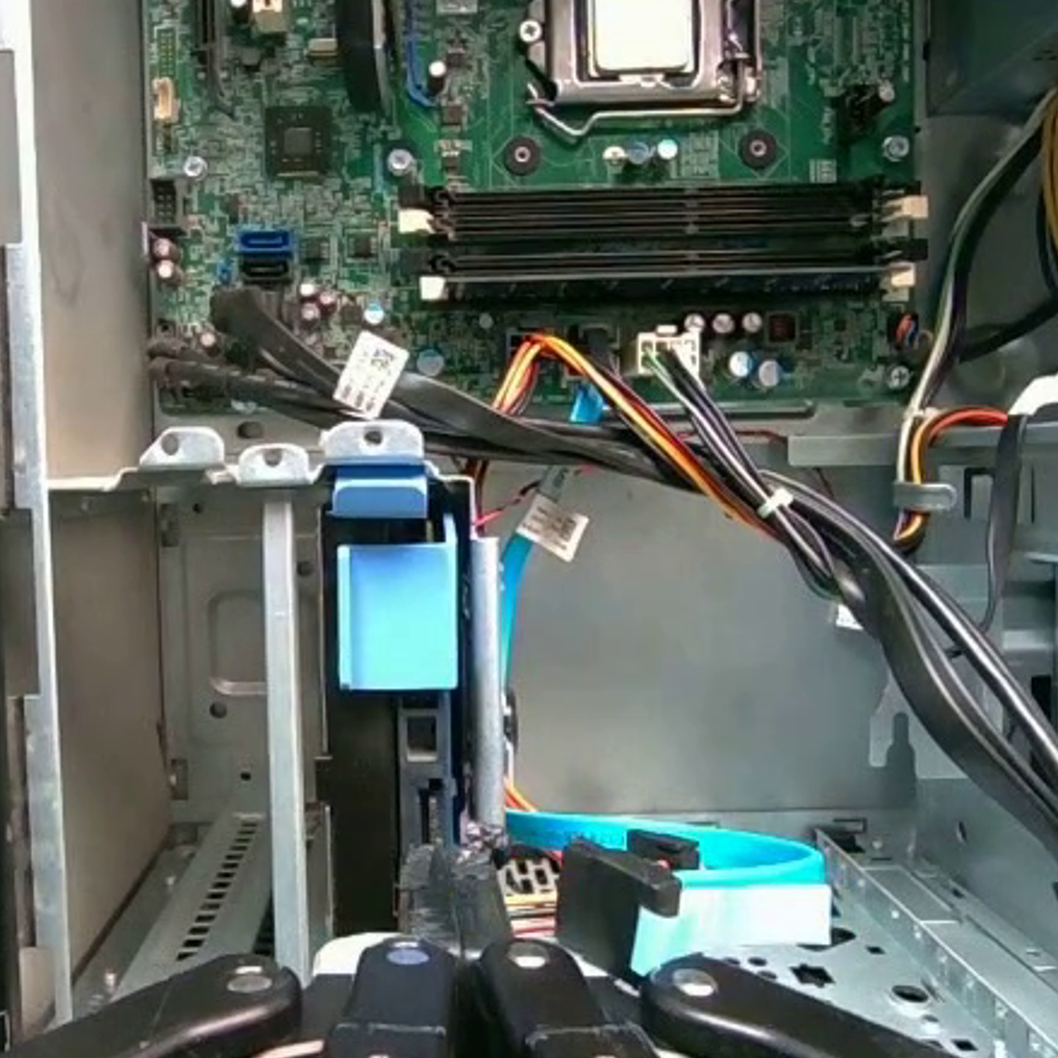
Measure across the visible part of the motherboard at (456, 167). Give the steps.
Real span: about 24.3 cm
Opposite edges: (150, 167), (914, 167)
Span in pixels = 914 - 150 = 764 px
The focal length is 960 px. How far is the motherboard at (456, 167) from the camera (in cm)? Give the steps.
Depth = focal length * real span / span in pixels = 960 * 24.3 / 764 = 30.5 cm
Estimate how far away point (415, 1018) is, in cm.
9.7
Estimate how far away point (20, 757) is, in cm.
16.2
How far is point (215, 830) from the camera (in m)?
0.306
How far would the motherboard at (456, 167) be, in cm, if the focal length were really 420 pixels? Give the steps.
Depth = focal length * real span / span in pixels = 420 * 24.3 / 764 = 13.4 cm
